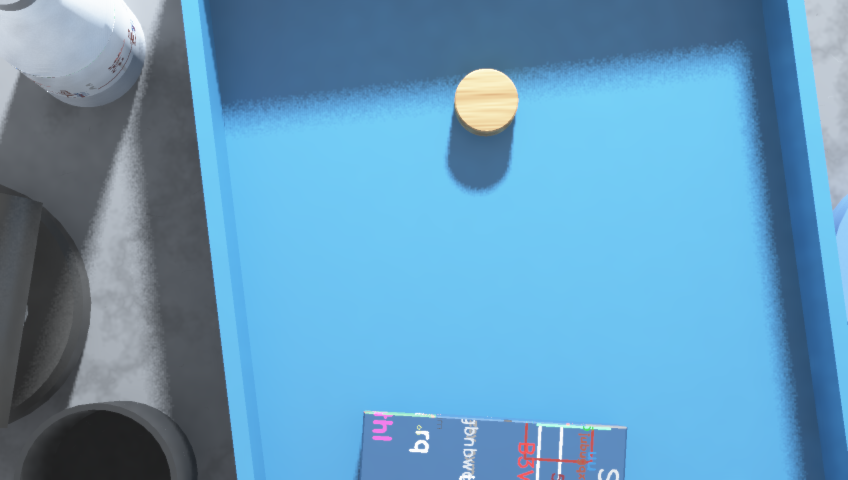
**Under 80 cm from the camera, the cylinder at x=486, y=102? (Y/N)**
N

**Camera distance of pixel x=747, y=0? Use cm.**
114.5 cm

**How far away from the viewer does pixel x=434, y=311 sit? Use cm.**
113.5 cm

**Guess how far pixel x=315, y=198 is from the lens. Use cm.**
113.9 cm

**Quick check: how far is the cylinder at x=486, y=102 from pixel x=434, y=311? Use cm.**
11.1 cm

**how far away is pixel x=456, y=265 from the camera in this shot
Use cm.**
113.7 cm

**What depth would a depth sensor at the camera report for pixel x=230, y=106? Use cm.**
114.2 cm

